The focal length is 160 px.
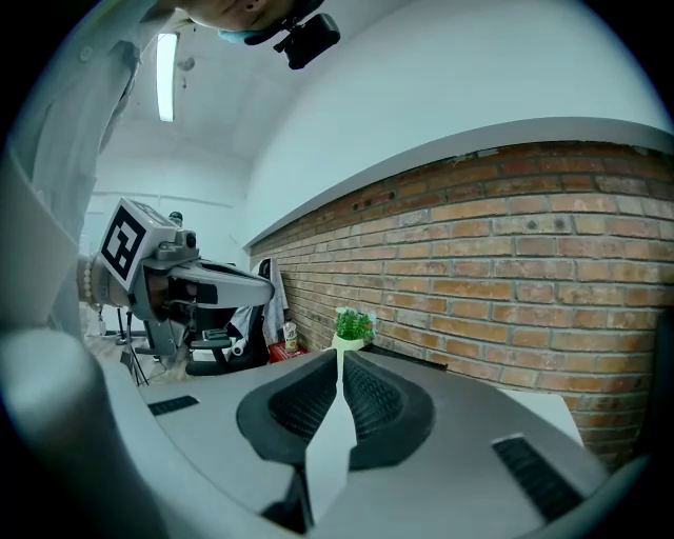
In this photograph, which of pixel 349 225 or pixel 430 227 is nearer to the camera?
pixel 430 227

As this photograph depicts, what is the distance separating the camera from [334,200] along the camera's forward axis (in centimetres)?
88.0

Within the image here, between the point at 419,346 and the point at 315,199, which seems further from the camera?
the point at 315,199

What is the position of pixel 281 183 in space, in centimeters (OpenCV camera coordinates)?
(-47.2, -68.6, 112.6)

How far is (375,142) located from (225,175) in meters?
2.87

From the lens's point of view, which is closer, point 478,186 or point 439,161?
point 478,186

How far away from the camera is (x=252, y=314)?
1.02 meters

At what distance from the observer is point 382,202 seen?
64.3cm

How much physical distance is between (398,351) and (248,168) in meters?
3.35

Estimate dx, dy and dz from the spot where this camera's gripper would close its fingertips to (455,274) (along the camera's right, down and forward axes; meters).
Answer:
(0.364, -0.039, 0.326)

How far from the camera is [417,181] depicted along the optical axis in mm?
526

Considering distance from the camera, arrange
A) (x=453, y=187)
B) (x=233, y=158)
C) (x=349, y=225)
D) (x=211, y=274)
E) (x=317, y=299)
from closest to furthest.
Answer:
(x=211, y=274) < (x=453, y=187) < (x=349, y=225) < (x=317, y=299) < (x=233, y=158)

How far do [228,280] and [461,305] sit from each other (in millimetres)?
562

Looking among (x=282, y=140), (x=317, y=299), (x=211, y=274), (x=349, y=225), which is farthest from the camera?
(x=282, y=140)

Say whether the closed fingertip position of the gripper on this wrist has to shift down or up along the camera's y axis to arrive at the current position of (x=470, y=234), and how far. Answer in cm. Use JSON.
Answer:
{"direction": "up", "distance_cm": 16.3}

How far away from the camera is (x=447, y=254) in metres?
0.45

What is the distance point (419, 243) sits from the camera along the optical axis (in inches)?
20.63

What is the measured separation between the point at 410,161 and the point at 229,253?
104.40 inches

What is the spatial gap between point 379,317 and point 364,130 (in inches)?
31.00

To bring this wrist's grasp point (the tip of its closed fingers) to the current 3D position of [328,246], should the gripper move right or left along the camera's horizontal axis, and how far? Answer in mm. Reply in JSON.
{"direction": "left", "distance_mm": 68}

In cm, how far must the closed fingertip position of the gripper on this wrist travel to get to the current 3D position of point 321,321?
85.2

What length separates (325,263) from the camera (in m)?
0.91

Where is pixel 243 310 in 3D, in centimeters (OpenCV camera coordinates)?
(-75.6, 31.3, 109.9)

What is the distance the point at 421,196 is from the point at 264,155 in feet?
7.20

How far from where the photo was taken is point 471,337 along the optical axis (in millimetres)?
379

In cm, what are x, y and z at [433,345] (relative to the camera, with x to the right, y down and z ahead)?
(31.1, 25.7, 46.1)

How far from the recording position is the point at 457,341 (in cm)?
40.6
